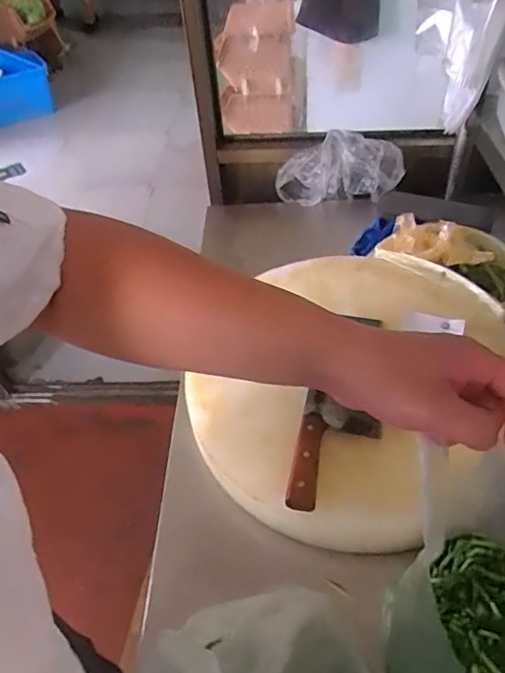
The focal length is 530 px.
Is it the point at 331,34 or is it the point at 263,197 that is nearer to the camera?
the point at 263,197

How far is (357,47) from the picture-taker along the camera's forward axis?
1.884 meters

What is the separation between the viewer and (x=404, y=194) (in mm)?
1065

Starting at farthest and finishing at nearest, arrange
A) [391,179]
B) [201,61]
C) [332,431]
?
[391,179] → [201,61] → [332,431]

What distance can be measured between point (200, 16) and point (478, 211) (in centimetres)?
63.6

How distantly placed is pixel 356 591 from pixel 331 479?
137 millimetres

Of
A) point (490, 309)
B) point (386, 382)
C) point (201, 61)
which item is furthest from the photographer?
point (201, 61)

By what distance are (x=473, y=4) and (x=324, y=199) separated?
0.469m

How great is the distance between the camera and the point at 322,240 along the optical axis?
46.65 inches

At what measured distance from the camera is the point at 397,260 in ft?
2.930

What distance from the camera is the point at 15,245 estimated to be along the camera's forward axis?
0.346m

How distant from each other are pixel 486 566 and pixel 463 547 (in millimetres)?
27

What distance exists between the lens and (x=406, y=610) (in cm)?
50.7

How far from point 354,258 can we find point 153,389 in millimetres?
1131

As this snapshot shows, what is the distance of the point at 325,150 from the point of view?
1.102m

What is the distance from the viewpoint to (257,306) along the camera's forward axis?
0.380 meters

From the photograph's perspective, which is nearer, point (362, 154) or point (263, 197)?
point (362, 154)

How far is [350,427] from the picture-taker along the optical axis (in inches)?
26.58

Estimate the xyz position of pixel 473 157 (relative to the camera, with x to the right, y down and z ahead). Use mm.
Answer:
(430, -348, 992)

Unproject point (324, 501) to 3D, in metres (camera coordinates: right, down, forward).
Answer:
(0.083, 0.188, 0.613)

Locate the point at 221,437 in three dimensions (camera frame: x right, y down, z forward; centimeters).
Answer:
(-3.9, 12.8, 68.5)

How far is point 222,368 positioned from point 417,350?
0.149 meters

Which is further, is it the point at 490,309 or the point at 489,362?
the point at 490,309
